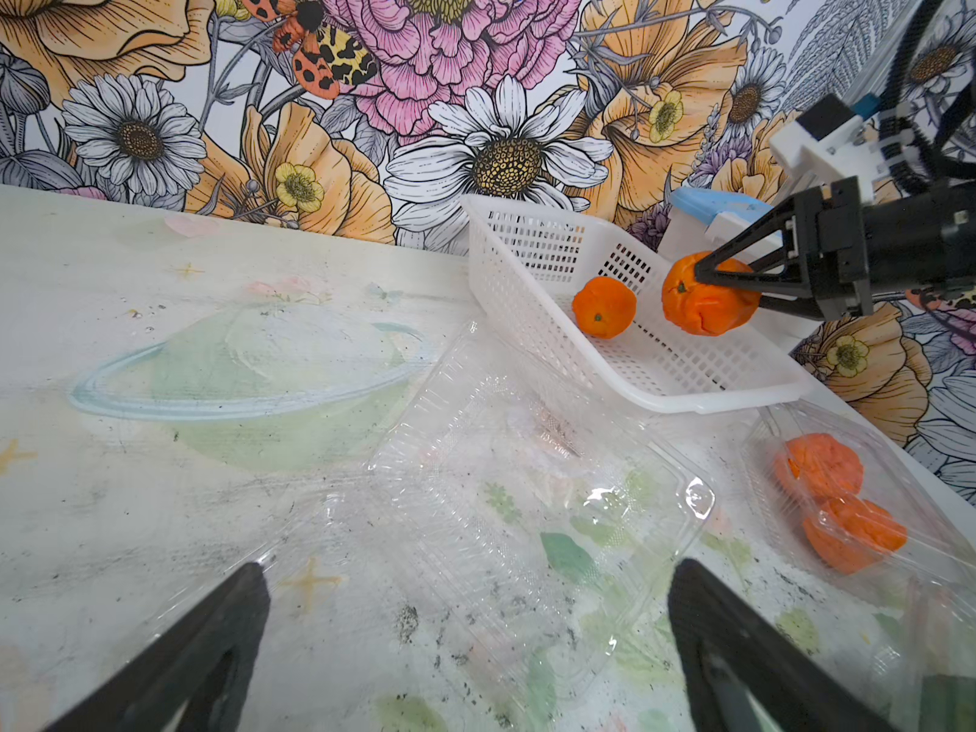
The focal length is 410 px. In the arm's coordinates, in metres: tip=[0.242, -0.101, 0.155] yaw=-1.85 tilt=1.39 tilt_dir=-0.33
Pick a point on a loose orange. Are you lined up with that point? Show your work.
Loose orange: at (604, 307)
Going straight down, the gripper lands: below the image
Offset right in the image ≈ 0.199 m
Offset up in the image ≈ 0.387 m
Image right, in the arm's axes = (cos(yaw), sin(yaw)) = (cos(-1.85), sin(-1.85)) = (-0.276, -0.961)
Image up, in the arm's axes = (-sin(yaw), cos(yaw)) = (0.961, -0.276)
Move = offset right * image right + offset up * image up = 0.199 * (-0.276, -0.961) + 0.387 * (0.961, -0.276) = (0.317, -0.298) m
Goal = tip + move = (0.242, -0.101) + (0.317, -0.298) = (0.559, -0.399) m
Length of the move = sqrt(0.317^2 + (-0.298)^2) = 0.435 m
Lined up (within 0.02 m)? 0.435 >= 0.02, so no
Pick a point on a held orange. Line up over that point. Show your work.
Held orange: at (706, 305)
Going straight down, the gripper lands: below the image
Offset right in the image ≈ 0.207 m
Offset up in the image ≈ 0.249 m
Image right, in the arm's axes = (cos(yaw), sin(yaw)) = (cos(-1.85), sin(-1.85)) = (-0.276, -0.961)
Image up, in the arm's axes = (-sin(yaw), cos(yaw)) = (0.961, -0.276)
Move = offset right * image right + offset up * image up = 0.207 * (-0.276, -0.961) + 0.249 * (0.961, -0.276) = (0.182, -0.268) m
Goal = tip + move = (0.242, -0.101) + (0.182, -0.268) = (0.424, -0.369) m
Length of the move = sqrt(0.182^2 + (-0.268)^2) = 0.324 m
Lined up already (within 0.02 m)? 0.324 >= 0.02, so no
